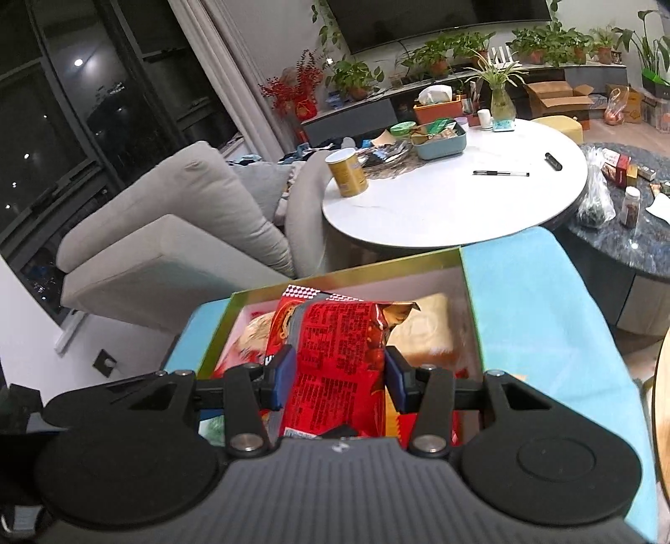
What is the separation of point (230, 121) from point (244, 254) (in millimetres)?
1873

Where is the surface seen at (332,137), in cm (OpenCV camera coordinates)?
(-3.5, -101.0, 207.3)

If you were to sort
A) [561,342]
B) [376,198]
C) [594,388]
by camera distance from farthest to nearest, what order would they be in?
[376,198] → [561,342] → [594,388]

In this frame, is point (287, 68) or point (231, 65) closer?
point (231, 65)

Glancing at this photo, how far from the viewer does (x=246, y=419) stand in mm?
64

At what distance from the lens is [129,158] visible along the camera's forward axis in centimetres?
124.4

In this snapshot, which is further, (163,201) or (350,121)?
(350,121)

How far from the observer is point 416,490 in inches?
1.67

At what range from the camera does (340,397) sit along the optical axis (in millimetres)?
125

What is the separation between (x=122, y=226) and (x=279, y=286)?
37.8cm

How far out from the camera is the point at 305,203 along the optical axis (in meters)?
0.78

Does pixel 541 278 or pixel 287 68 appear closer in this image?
pixel 541 278

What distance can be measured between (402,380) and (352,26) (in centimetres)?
235.0

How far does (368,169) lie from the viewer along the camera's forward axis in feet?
2.83

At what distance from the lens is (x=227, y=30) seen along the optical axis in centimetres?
159.8

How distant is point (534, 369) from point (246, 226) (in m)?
0.51

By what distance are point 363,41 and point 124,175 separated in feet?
5.75

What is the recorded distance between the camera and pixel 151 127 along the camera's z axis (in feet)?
4.55

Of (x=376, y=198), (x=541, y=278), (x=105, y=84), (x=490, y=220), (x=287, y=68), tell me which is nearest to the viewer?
(x=541, y=278)

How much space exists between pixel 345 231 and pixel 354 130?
1.62 metres

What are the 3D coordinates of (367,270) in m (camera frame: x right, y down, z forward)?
(0.030, -0.007, 0.315)

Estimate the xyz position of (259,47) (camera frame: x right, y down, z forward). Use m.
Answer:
(-0.581, -1.720, 1.806)

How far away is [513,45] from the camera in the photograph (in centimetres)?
145.3
